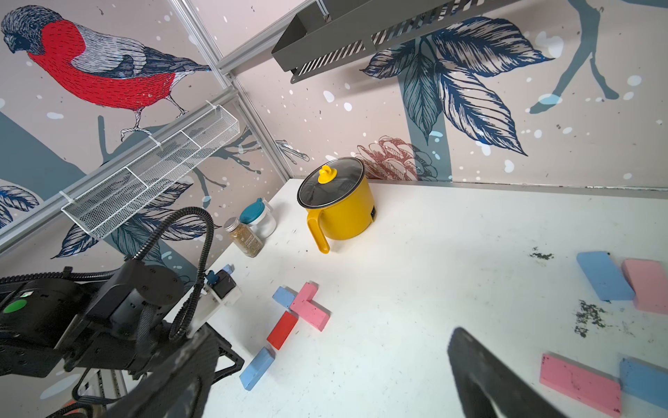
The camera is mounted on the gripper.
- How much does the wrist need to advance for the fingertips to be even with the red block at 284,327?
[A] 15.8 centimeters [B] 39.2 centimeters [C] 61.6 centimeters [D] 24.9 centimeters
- D
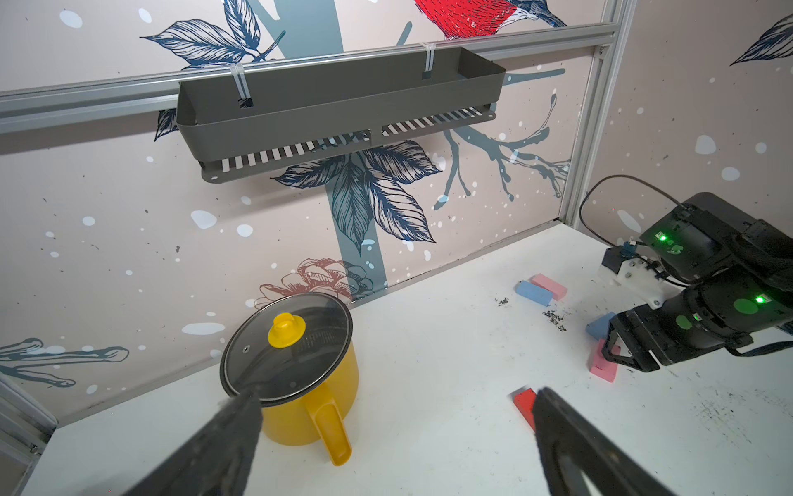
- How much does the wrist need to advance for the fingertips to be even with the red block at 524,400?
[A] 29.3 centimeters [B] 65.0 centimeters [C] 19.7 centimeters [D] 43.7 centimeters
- C
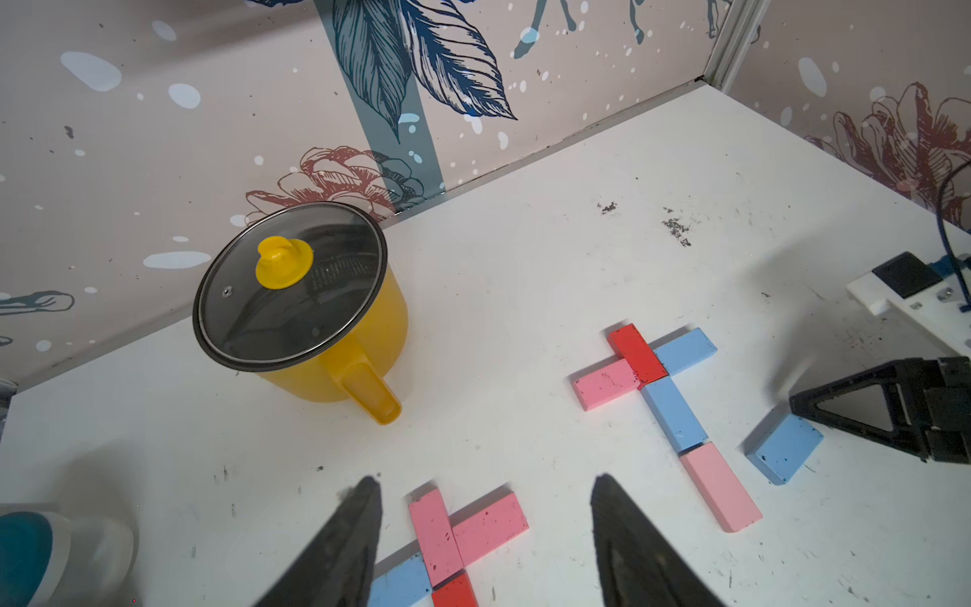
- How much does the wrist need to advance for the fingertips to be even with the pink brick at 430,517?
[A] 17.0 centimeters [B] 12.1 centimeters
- B
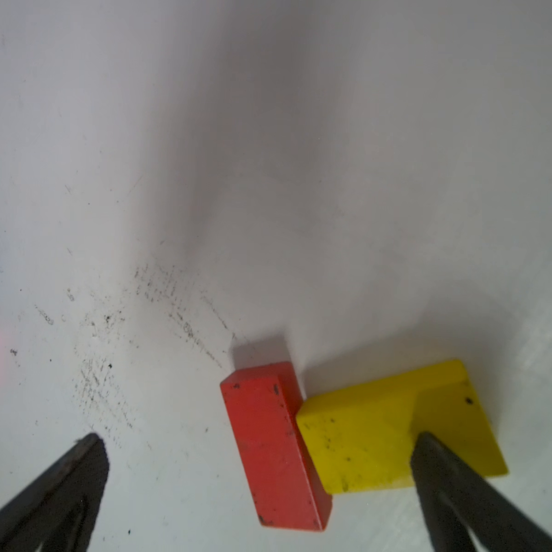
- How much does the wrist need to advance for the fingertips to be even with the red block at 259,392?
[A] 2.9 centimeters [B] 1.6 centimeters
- A
